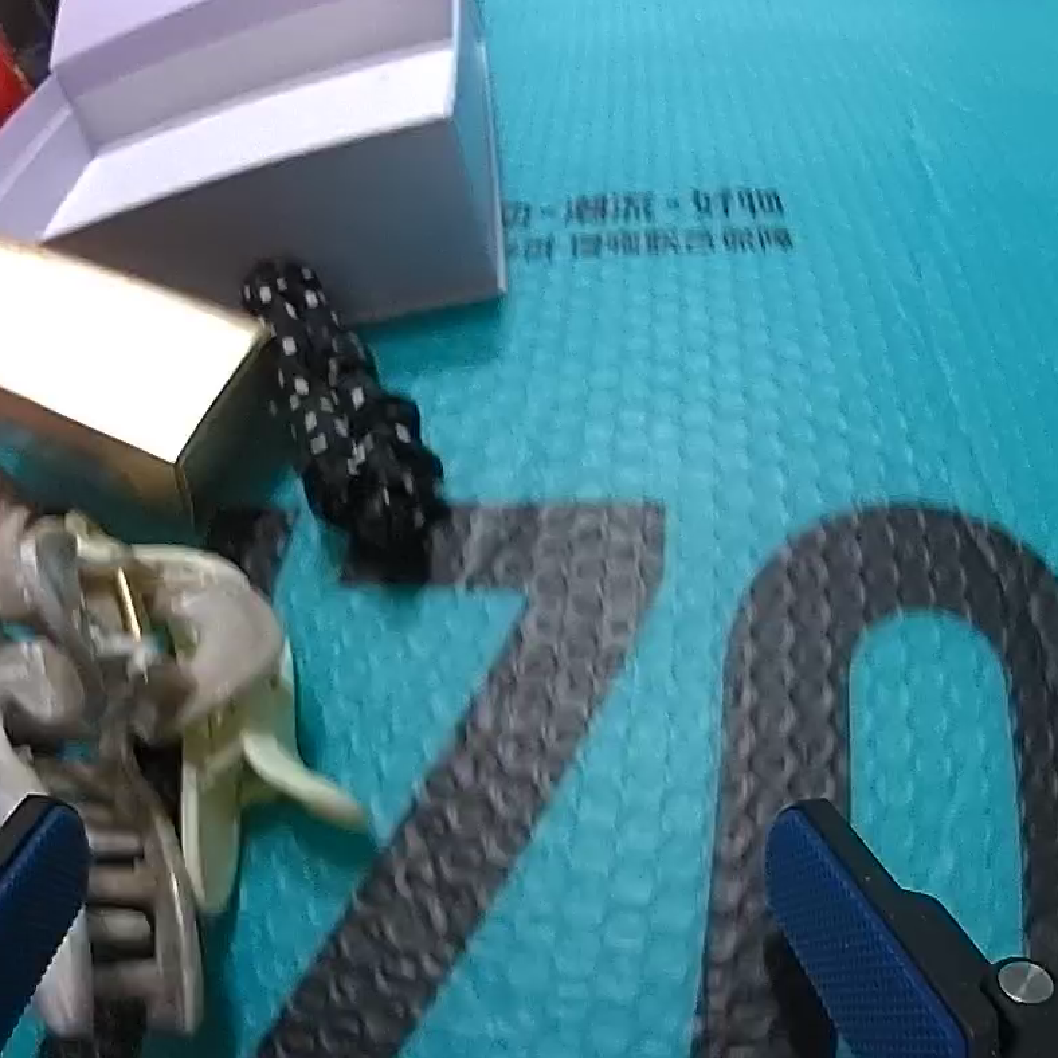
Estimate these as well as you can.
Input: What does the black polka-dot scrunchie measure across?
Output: roughly 0.025 m
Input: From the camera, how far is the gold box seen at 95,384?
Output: roughly 0.181 m
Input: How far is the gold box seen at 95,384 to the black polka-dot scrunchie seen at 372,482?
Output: roughly 0.072 m
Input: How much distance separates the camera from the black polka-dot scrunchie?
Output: roughly 0.169 m
